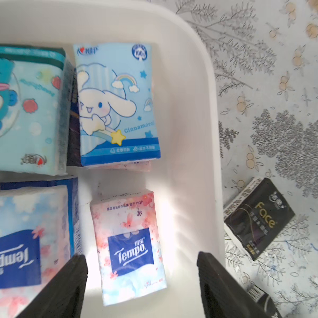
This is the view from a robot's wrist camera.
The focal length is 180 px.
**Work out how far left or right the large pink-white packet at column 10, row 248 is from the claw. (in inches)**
From here, 2.8 in to the left.

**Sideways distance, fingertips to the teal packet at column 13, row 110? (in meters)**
It comes to 0.071 m to the left.

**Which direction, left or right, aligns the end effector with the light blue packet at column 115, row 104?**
The light blue packet at column 115, row 104? left.

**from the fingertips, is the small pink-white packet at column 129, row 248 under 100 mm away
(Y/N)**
Y

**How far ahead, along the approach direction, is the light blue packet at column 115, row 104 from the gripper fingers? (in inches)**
Approx. 2.0 in.

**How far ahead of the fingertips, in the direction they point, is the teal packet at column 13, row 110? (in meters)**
That'd be 0.041 m.

